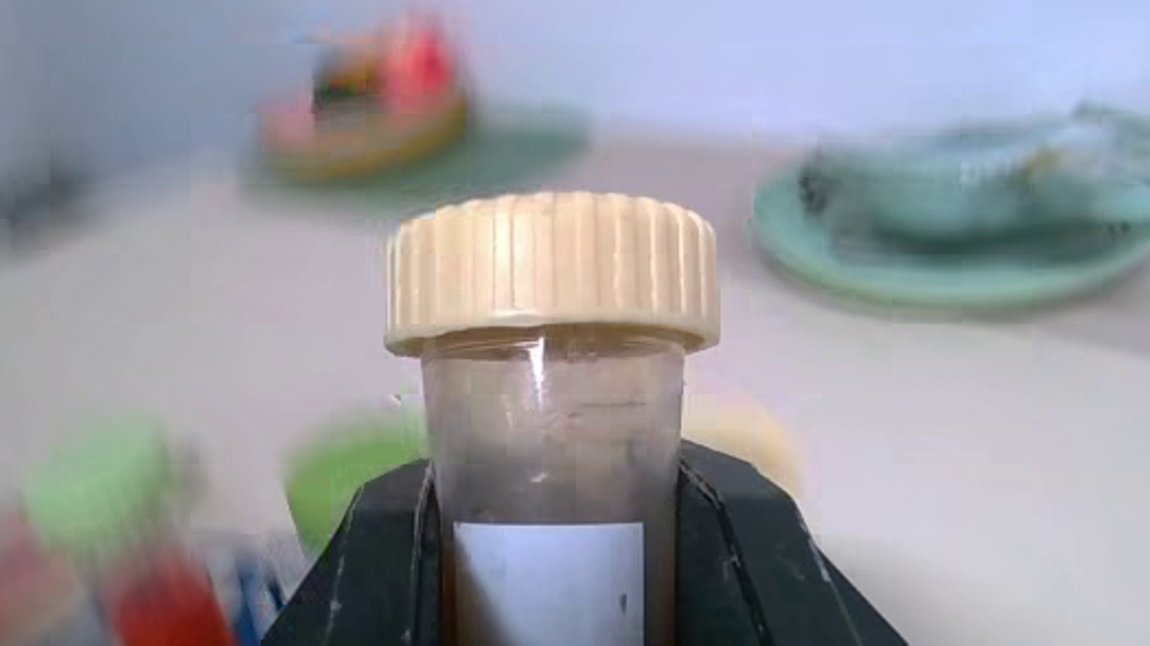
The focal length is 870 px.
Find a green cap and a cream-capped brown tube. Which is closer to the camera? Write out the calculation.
Green cap: at (108, 482), depth ≈ 19.6 cm
Cream-capped brown tube: at (550, 314), depth ≈ 7.5 cm
Comparison: 7.5 < 19.6
Closer to the camera: cream-capped brown tube
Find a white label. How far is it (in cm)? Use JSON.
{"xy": [550, 609], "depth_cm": 7.6}
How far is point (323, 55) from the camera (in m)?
0.874
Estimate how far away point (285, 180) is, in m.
0.800
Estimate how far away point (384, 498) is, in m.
0.084
